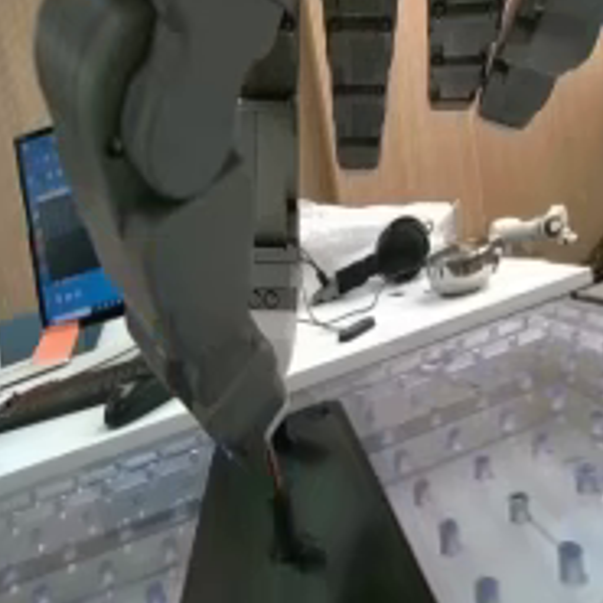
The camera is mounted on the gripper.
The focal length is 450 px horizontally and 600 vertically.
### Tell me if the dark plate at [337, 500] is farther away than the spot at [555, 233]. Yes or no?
No.

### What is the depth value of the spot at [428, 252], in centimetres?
I'd estimate 88 centimetres.

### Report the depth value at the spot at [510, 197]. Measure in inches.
Its depth is about 101 inches.

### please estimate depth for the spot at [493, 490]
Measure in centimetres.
It's about 15 centimetres away.

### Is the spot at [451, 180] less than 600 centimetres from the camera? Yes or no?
Yes.

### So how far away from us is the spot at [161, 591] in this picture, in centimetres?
That's 16 centimetres.

